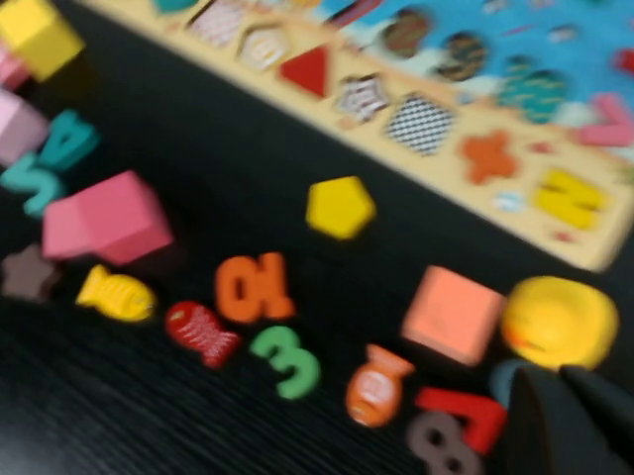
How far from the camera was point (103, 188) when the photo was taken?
35.5 centimetres

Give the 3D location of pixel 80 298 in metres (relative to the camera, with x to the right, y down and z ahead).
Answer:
(-0.134, 0.032, 0.354)

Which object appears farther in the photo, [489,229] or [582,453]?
[489,229]

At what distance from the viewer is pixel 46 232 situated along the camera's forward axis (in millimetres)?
369

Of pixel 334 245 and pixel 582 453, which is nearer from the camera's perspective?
pixel 582 453

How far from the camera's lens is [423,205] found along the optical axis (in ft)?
1.193

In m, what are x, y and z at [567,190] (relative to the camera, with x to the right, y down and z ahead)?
(0.152, -0.032, 0.356)

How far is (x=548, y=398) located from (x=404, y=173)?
0.284 meters

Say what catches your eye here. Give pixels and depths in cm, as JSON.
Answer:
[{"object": "board", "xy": [466, 129], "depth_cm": 37.5}]

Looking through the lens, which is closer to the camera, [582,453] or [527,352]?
[582,453]

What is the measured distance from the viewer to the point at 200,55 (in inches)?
15.83

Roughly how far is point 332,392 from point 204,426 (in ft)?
0.242

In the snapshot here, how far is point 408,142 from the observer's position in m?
0.378

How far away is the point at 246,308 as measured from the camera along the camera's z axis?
0.343 meters

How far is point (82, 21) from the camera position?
42.4 cm

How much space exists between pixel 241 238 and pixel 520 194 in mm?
170

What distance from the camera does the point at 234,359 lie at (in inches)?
13.59

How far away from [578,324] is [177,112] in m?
0.272
